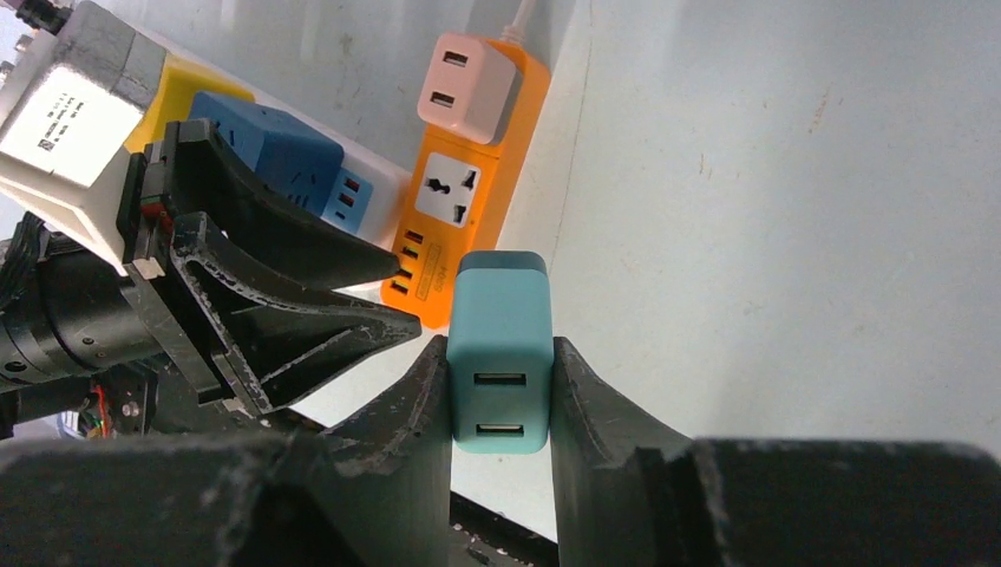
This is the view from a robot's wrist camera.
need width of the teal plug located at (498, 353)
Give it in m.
0.025 metres
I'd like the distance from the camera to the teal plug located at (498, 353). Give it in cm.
11.8 centimetres
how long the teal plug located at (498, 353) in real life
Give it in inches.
2.1 inches
